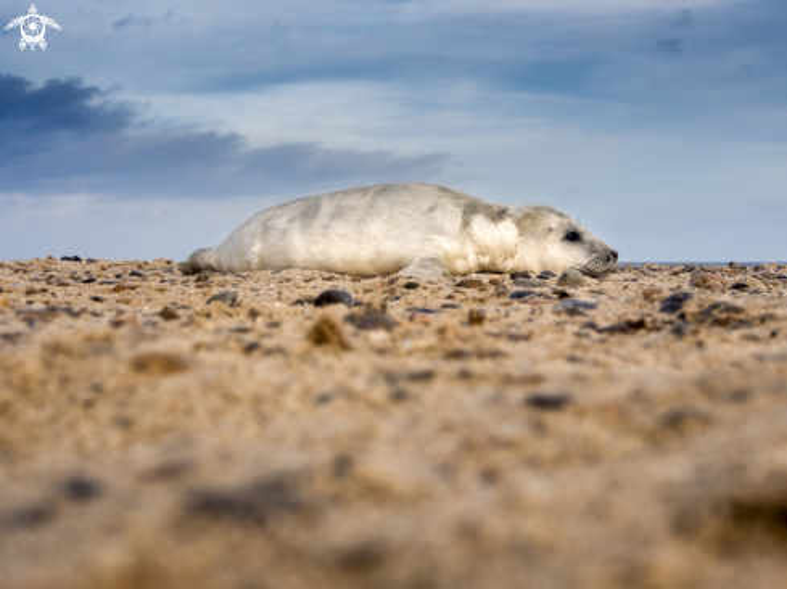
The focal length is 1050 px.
Operator: Guess how far the point at 341,203 is from the lens. Measure in m. Use a full sentence.
Robot: Relative to the camera, the point at 341,203 sits at a depth of 2.38 metres.
Operator: How far away does the pebble at 370,319 sit from the point where this was shot in m? Use a full sentence.
Robot: The estimated depth of the pebble at 370,319 from the camera is 1.30 metres.
Operator: If you measured straight from the seal at 406,237 to the pebble at 370,319 with a ruler, what would you get in m? Use a full sentence.
Robot: In the real scene, the seal at 406,237 and the pebble at 370,319 are separated by 1.02 metres, point to point.
Operator: please estimate depth for the seal at 406,237
Measure in m. Use a full sentence.
Robot: From where the picture was taken, the seal at 406,237 is about 2.31 metres away.
Operator: Depth reading at the point at 457,247 in m? Use a full sentence.
Robot: The z-distance from the camera to the point at 457,247 is 2.34 metres.
Operator: Looking at this photo, what's the depth of the point at 535,240 in m? Use a full sentence.
Robot: Seen from the camera, the point at 535,240 lies at a depth of 2.42 metres.
Operator: What is the depth value of the point at 206,499 in m? Use a full sentence.
Robot: The point at 206,499 has a depth from the camera of 0.92 metres.
